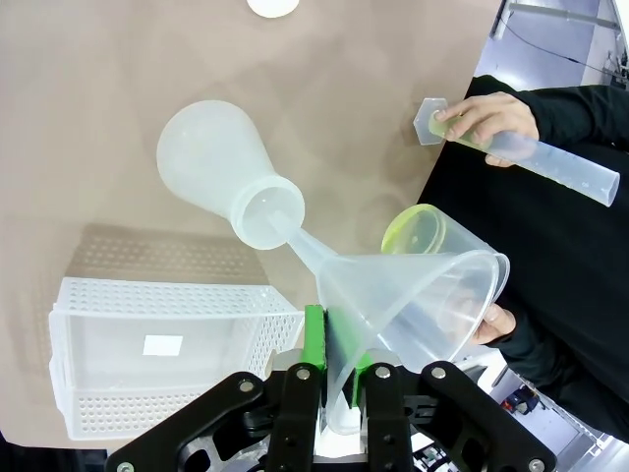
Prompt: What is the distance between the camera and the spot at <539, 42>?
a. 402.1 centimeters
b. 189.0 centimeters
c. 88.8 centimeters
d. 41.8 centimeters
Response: b.

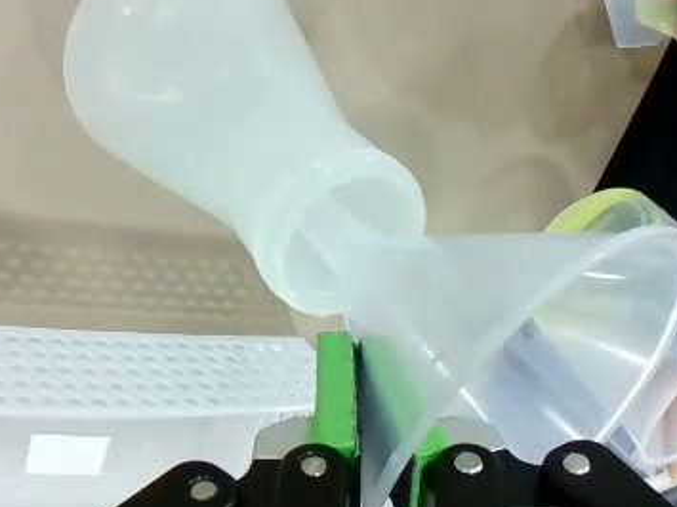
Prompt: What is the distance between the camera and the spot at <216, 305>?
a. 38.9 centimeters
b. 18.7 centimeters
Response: a.

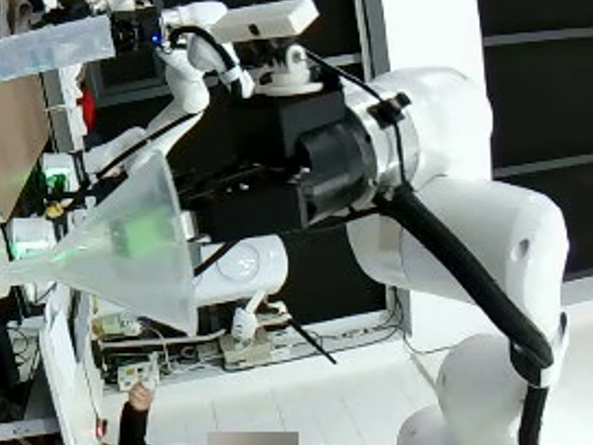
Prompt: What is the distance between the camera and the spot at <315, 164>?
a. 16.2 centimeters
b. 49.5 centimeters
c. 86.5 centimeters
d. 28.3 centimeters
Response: b.

